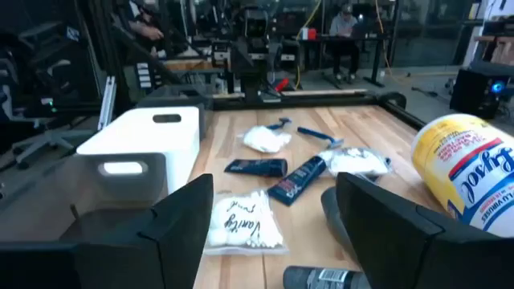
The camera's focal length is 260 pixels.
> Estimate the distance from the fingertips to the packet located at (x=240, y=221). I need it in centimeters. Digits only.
19.5
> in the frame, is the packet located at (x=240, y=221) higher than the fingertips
no
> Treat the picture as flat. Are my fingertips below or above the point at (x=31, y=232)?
above
